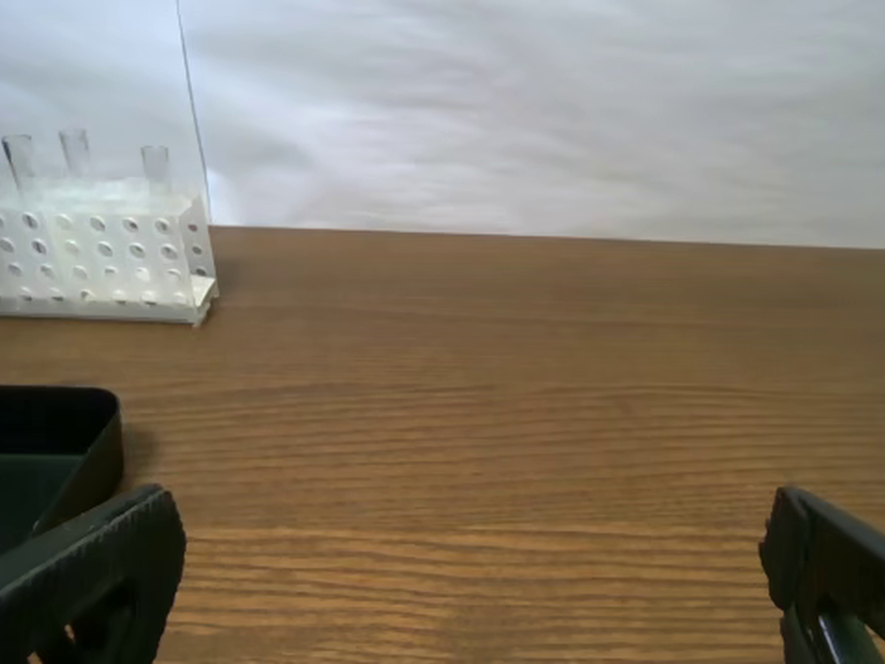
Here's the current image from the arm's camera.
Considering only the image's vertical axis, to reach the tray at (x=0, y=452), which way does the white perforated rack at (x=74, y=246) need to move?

Down.

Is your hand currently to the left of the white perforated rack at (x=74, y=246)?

Nope.

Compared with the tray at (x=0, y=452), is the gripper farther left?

Nope.

